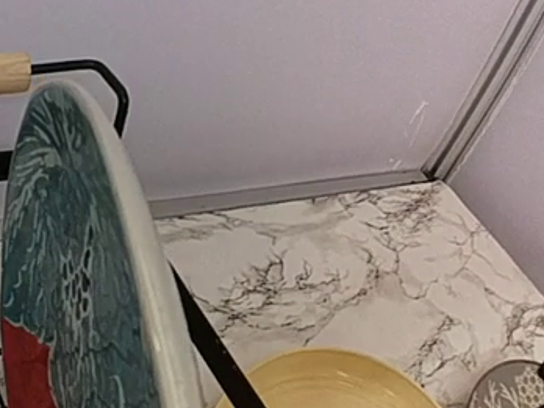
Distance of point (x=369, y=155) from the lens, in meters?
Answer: Point (x=369, y=155) sits about 0.621 meters away.
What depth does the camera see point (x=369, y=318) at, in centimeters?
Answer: Somewhere near 44.7 centimeters.
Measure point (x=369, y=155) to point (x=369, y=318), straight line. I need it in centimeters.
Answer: Roughly 23.5 centimeters in a straight line.
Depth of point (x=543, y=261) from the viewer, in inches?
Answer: Estimated at 24.1 inches.
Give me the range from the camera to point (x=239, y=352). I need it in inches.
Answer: Point (x=239, y=352) sits about 14.7 inches away.
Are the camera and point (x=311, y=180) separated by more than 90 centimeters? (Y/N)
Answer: N
